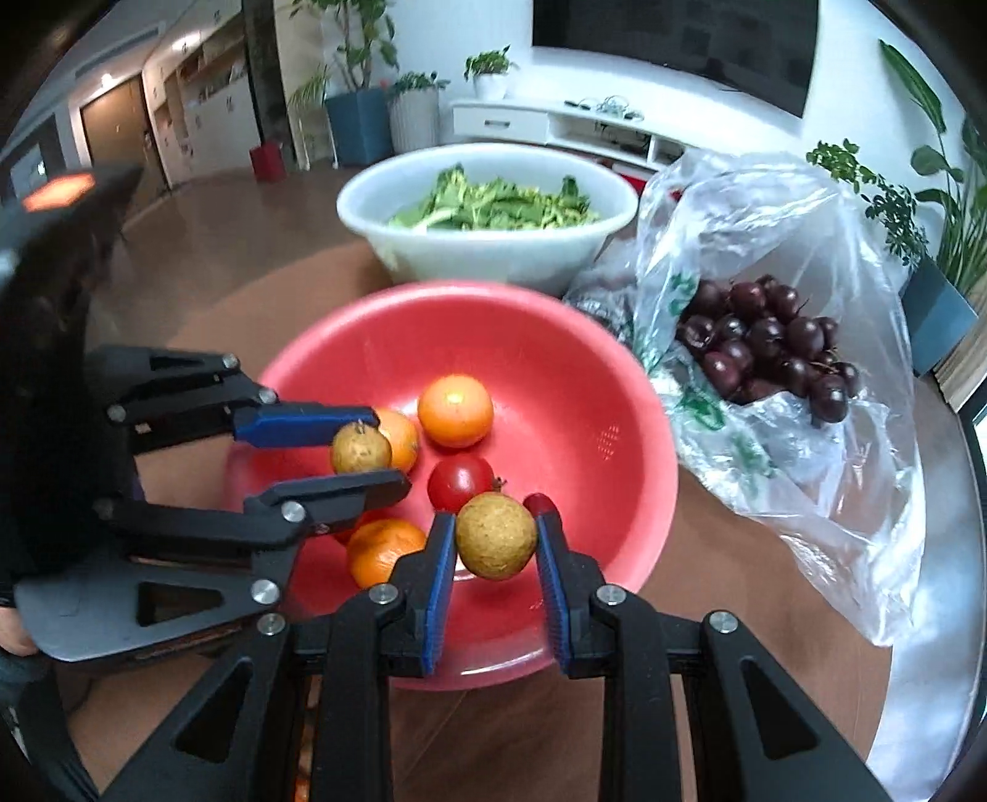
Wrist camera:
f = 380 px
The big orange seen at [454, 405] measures 3.8cm across.
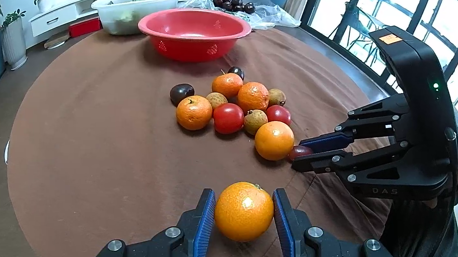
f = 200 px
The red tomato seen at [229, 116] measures 3.1cm across.
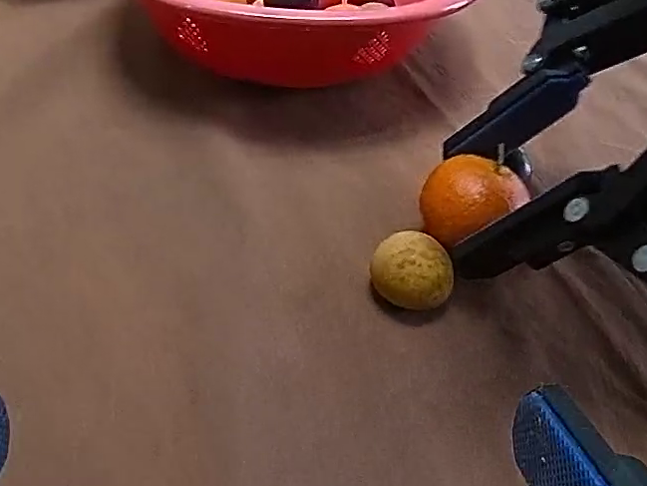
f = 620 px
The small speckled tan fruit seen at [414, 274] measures 2.7cm across.
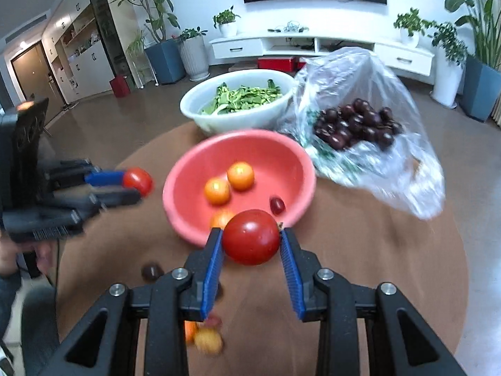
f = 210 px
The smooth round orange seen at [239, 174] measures 3.8cm across.
